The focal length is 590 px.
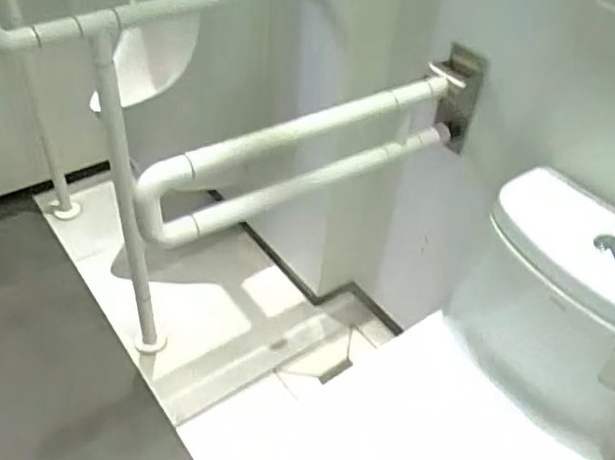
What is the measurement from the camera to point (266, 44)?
3.973 ft

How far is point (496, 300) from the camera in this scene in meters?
1.025

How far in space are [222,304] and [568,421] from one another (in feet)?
3.242

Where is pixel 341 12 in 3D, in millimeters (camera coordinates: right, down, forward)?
(67, -430, 1165)

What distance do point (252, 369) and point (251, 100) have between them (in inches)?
26.31

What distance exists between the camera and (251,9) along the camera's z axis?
43.56 inches

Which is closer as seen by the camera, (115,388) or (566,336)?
(566,336)

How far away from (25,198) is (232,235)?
727mm

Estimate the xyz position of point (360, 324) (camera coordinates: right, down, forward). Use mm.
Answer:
(143, 256, 1609)

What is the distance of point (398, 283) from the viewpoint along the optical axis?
5.036ft

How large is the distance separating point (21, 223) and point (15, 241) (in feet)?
0.386

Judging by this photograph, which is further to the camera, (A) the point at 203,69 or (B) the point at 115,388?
(B) the point at 115,388

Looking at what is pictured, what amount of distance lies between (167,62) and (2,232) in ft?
3.134

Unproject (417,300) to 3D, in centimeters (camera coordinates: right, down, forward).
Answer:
(28.1, 18.2, 152.4)

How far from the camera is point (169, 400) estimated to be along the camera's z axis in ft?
4.725

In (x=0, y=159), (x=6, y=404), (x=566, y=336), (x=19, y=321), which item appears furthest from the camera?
(x=0, y=159)

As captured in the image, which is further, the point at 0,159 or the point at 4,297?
the point at 0,159

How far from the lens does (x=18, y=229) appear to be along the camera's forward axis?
183.2cm

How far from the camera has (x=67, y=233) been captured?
1.943 metres

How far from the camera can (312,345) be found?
1572 mm

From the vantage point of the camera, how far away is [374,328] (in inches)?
63.52

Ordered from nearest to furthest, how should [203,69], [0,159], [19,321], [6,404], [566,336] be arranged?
[566,336], [203,69], [6,404], [19,321], [0,159]

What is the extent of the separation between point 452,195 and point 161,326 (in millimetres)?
814
